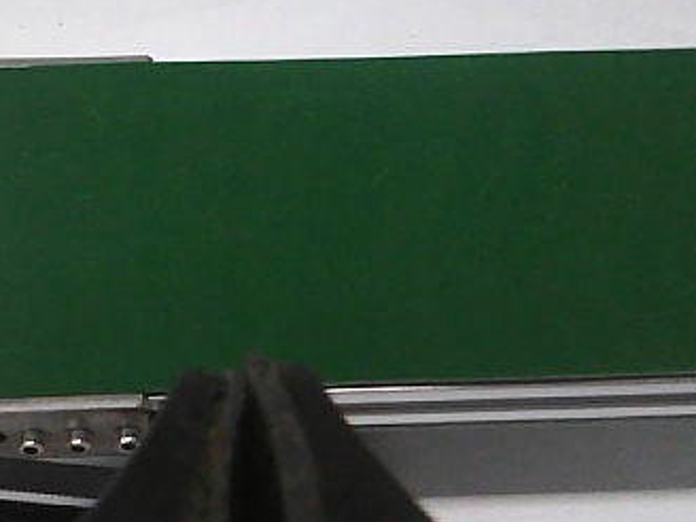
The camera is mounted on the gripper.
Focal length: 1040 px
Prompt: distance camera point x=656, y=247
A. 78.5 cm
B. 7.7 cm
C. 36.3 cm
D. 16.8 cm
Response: C.

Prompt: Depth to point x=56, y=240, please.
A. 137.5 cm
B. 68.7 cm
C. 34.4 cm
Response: C.

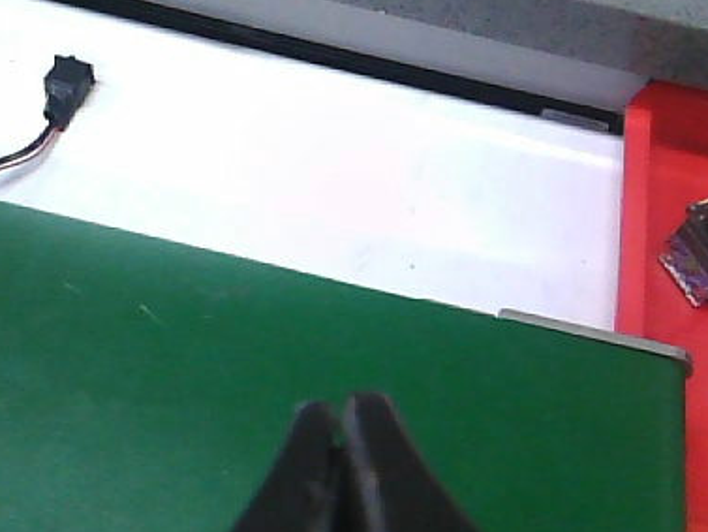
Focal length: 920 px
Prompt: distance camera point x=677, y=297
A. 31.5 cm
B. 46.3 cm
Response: B.

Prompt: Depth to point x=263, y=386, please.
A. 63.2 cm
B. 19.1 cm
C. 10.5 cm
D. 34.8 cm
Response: D.

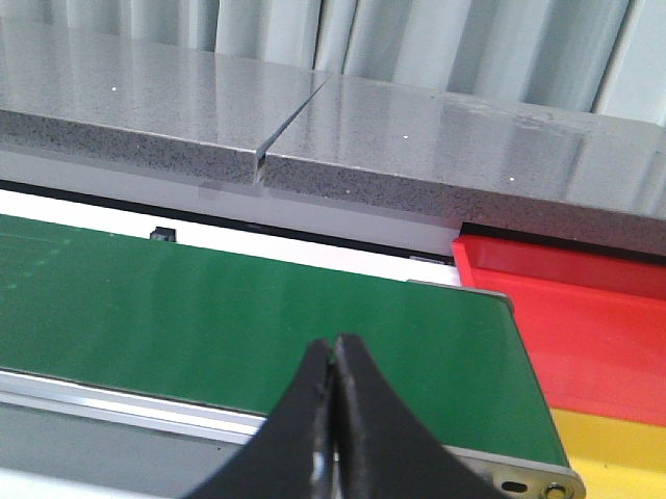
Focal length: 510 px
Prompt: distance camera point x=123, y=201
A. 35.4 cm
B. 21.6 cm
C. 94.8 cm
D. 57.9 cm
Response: D.

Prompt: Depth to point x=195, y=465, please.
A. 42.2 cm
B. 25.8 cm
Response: B.

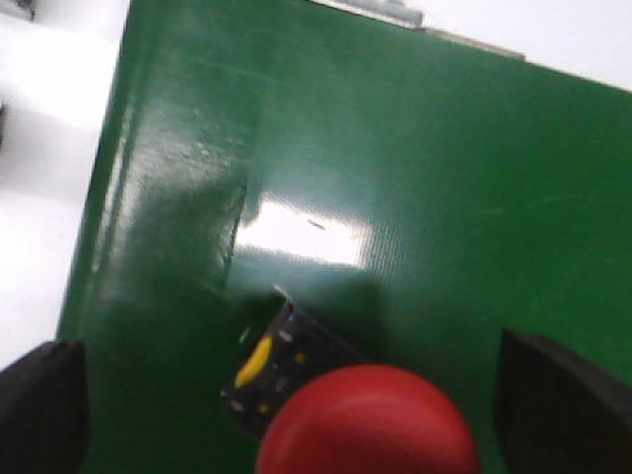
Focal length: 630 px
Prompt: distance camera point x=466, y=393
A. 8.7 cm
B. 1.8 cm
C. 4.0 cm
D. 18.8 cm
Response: D.

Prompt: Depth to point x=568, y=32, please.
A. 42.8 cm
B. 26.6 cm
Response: B.

